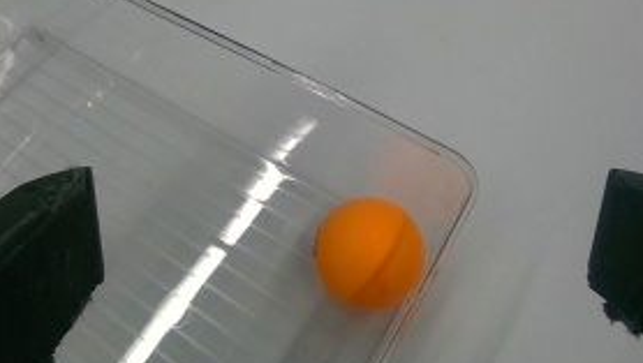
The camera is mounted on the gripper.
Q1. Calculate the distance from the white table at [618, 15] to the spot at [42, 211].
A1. 0.292 metres

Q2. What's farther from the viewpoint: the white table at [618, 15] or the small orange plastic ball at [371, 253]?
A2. the white table

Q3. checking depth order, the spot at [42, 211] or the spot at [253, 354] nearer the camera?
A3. the spot at [42, 211]

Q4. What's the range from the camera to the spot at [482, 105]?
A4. 0.246 metres

